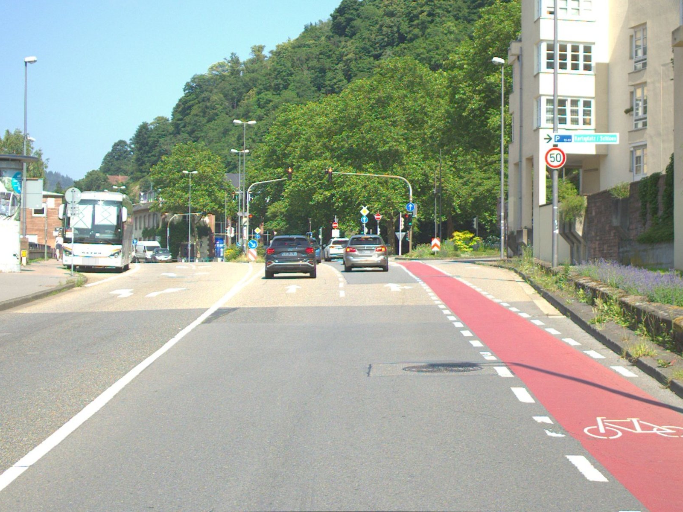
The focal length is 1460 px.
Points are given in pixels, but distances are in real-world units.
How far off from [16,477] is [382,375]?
21.2ft

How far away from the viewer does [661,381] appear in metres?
14.3

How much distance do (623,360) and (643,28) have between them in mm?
56003

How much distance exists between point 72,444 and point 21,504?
7.75ft

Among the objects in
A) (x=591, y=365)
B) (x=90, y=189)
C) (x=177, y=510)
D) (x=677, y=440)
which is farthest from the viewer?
(x=90, y=189)

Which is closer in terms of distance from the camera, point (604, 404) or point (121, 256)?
point (604, 404)

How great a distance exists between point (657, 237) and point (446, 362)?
1291 inches

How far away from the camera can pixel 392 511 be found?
7.95 m

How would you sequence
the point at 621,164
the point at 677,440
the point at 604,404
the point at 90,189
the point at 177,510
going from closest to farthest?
the point at 177,510, the point at 677,440, the point at 604,404, the point at 90,189, the point at 621,164

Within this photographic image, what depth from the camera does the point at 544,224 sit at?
74.4 meters

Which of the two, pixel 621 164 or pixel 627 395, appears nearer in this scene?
pixel 627 395

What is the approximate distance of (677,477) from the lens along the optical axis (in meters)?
9.08

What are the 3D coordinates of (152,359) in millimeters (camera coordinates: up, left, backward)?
(-1236, 2264, -17544)

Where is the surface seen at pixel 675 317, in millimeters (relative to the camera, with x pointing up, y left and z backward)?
(-713, -3890, -17029)

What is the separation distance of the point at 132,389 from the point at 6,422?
236 centimetres

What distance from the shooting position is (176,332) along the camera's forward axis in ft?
73.7

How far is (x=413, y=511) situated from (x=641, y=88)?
64237mm

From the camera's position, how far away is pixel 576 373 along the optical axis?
595 inches

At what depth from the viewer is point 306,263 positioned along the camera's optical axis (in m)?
49.8

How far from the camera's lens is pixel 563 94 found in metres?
71.2

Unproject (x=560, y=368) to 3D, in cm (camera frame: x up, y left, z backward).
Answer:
(-120, -234, -1559)

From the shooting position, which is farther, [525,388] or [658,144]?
[658,144]

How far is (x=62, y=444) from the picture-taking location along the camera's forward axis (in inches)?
416
